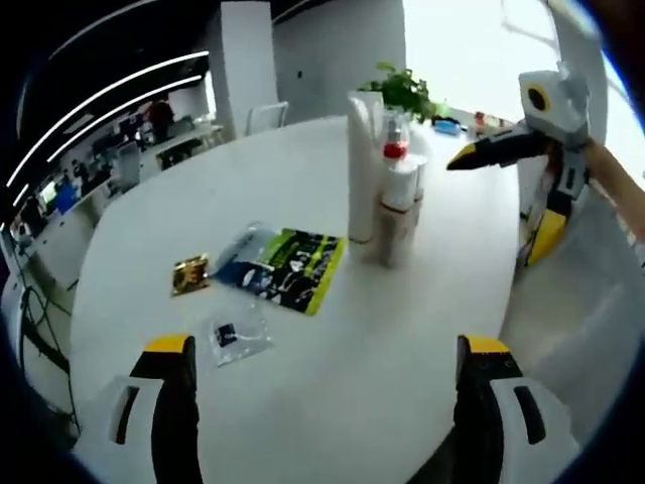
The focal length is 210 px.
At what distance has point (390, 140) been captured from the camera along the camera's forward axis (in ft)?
0.67

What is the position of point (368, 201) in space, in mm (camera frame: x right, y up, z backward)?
(40, 39, -205)

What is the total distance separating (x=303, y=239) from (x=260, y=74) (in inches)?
118.55

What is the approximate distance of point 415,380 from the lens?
0.15m

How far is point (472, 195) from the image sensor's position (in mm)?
389

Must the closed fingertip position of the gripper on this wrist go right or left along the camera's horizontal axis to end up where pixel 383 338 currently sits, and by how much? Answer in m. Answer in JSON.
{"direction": "right", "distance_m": 0.056}

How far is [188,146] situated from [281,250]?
3436mm

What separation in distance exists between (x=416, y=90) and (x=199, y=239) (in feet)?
3.33

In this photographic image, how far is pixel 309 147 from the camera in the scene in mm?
677

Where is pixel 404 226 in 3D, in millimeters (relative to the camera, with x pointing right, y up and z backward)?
(79, 15, -209)

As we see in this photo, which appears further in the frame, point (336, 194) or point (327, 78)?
point (327, 78)

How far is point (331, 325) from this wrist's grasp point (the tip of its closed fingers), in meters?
0.08

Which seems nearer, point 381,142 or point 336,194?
point 381,142

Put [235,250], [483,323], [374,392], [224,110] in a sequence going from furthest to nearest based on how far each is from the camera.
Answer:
[224,110] > [235,250] > [483,323] > [374,392]

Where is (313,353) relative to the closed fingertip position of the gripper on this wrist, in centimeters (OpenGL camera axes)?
(-1.0, -5.2, -5.2)

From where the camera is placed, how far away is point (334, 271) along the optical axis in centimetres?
25.1

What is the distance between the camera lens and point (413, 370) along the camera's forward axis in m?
0.15

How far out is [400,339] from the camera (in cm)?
18.0

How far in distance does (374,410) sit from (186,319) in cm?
22.0

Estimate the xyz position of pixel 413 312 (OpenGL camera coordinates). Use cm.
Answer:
(9.0, -7.4, -20.2)

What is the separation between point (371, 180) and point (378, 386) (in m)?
0.19

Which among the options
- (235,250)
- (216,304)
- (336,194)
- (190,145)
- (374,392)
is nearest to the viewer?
(374,392)

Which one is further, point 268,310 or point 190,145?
point 190,145

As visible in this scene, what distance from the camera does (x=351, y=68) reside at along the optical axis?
2.09 m

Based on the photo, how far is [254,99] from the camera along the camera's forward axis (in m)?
2.27

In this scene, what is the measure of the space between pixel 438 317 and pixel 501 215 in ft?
1.00

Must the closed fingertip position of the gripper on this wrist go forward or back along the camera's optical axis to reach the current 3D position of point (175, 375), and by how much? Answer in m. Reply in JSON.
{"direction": "back", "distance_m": 0.067}
